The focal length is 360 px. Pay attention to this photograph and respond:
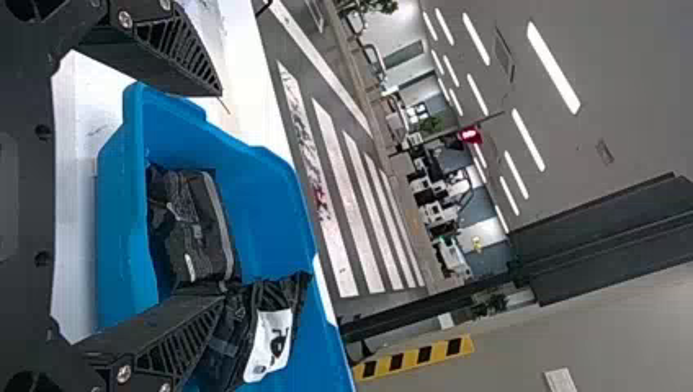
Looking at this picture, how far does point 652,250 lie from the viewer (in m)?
1.397

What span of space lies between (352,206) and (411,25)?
621.5cm

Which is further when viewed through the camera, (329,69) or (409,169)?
(409,169)

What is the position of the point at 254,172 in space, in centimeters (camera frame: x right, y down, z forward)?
(-11.5, -2.6, 41.6)

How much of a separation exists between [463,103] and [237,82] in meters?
8.601

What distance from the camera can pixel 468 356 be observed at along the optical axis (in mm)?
2134

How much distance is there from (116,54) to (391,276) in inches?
170.90

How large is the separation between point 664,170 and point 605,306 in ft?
6.086

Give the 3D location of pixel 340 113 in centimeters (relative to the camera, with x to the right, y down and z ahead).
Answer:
(-16.9, -120.7, 529.4)

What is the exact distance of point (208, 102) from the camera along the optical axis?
1.586 ft

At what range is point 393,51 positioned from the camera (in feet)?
28.163

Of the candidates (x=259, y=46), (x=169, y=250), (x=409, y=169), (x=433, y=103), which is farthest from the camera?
(x=433, y=103)

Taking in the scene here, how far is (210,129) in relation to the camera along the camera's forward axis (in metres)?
0.330

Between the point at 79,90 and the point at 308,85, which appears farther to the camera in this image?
the point at 308,85

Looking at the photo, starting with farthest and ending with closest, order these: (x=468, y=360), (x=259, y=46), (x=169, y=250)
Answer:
(x=468, y=360) → (x=259, y=46) → (x=169, y=250)

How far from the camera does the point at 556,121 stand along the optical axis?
4818mm

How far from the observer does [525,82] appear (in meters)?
5.359

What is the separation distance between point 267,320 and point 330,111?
4.566 metres

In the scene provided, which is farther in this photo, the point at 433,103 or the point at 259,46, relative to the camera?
the point at 433,103

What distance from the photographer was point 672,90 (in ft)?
8.501

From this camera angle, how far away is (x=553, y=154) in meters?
5.443

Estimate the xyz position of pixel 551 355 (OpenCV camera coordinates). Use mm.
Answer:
(1125, 909, 1984)

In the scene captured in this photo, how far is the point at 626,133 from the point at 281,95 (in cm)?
324.5
